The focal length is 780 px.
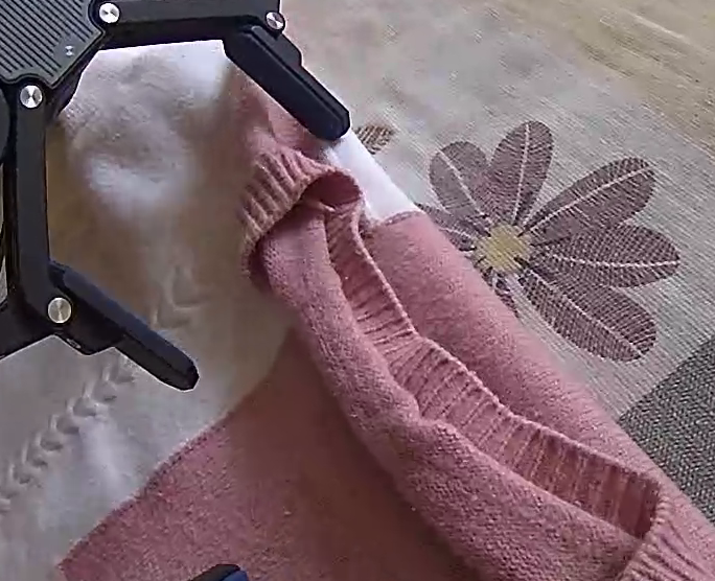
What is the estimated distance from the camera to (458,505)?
18.0cm

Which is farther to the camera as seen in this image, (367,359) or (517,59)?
(517,59)

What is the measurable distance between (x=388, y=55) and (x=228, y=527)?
188 millimetres

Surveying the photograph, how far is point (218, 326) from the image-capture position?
0.896ft

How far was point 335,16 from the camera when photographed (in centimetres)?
33.6

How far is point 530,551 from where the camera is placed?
163 millimetres

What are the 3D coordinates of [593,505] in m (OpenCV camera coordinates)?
(0.052, 0.048, 0.165)

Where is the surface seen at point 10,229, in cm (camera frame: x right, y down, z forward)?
(-9.9, -2.0, 20.6)

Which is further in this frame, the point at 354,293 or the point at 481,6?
the point at 481,6

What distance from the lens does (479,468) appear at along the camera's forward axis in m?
0.181

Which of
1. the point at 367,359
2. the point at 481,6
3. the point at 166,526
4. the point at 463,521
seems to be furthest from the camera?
the point at 481,6

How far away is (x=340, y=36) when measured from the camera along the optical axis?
0.326 m

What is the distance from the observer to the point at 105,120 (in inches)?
13.22

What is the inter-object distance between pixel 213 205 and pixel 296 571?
152 millimetres

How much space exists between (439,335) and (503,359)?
0.068 ft

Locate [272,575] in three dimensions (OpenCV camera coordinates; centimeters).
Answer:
(-2.6, 8.0, 21.3)

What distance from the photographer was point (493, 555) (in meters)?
0.169

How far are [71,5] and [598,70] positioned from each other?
17.4 centimetres

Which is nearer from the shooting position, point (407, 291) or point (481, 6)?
point (407, 291)

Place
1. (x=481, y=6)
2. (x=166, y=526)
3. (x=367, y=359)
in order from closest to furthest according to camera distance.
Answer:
(x=367, y=359)
(x=166, y=526)
(x=481, y=6)

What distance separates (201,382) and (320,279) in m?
0.062

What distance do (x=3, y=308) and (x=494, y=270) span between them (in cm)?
14.0

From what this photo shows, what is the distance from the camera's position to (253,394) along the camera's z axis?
0.250 metres
